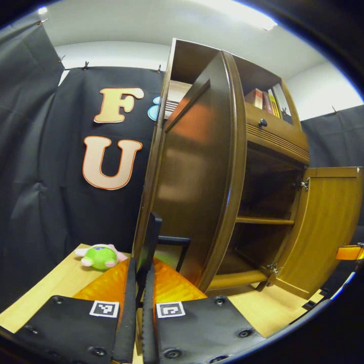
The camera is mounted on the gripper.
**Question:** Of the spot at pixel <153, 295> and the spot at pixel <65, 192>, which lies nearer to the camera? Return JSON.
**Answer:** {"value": "spot at pixel <153, 295>"}

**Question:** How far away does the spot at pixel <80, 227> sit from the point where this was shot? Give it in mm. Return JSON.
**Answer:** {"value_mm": 771}

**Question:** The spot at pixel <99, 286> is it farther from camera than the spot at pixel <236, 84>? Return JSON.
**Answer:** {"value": false}

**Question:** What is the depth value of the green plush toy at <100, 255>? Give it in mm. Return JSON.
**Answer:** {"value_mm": 481}

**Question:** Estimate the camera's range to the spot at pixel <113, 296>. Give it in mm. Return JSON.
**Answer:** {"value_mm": 67}

